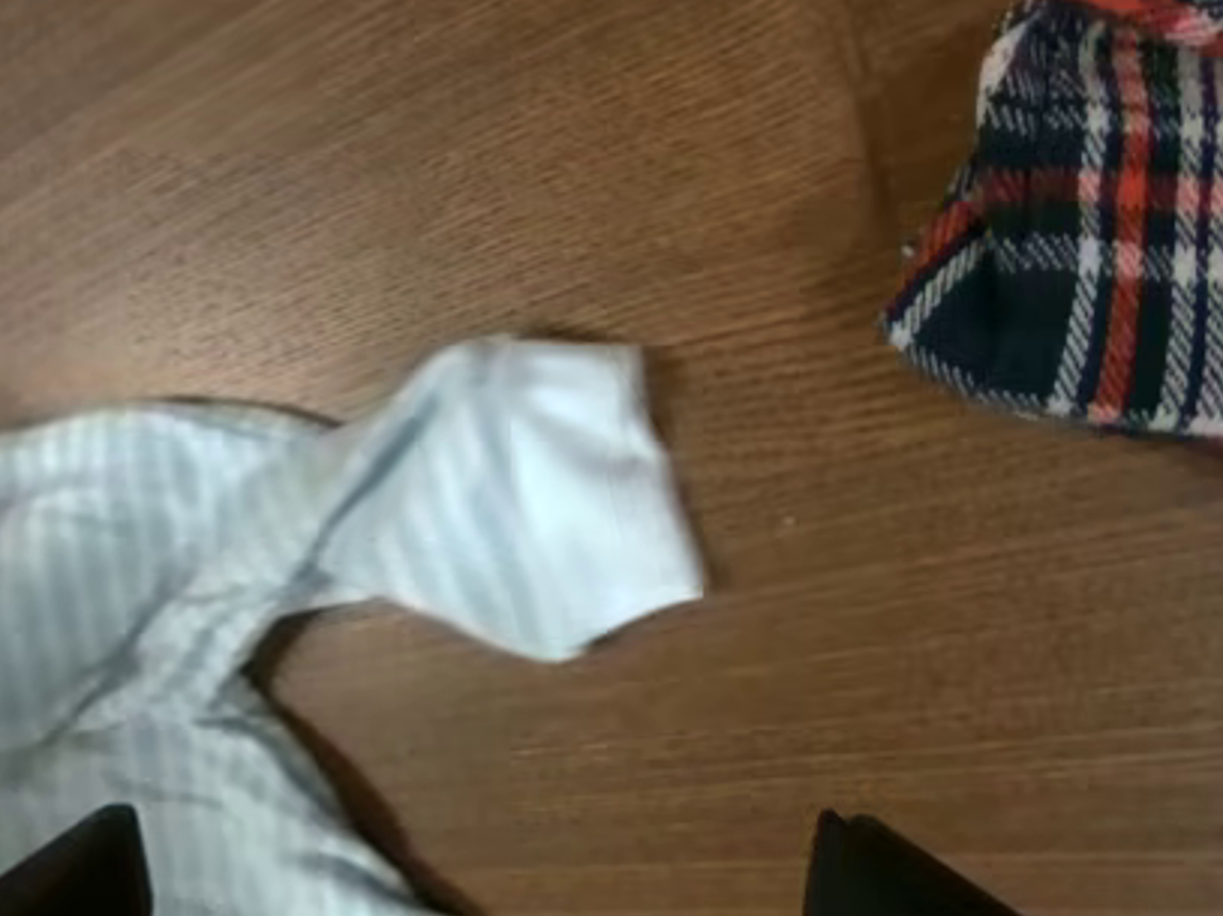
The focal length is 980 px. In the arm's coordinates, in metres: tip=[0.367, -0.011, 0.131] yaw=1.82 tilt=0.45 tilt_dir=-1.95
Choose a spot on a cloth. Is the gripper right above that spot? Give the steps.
Cloth: at (106, 542)
Going straight down, the gripper lands at: (726, 553)
Error right in the image: about -0.180 m
Error up in the image: about -0.012 m
Image right, in the arm's axes = (cos(yaw), sin(yaw)) = (cos(1.82), sin(1.82)) = (-0.247, 0.969)
Image up, in the arm's axes = (-sin(yaw), cos(yaw)) = (-0.969, -0.247)
Move = error right * image right + error up * image up = -0.180 * (-0.247, 0.969) + (-0.012) * (-0.969, -0.247) = (0.056, -0.171) m
Goal = tip + move = (0.367, -0.011) + (0.056, -0.171) = (0.423, -0.182) m
Distance to move = sqrt(0.056^2 + (-0.171)^2) = 0.180 m
Lined up (within 0.02 m)? 0.180 >= 0.02, so no
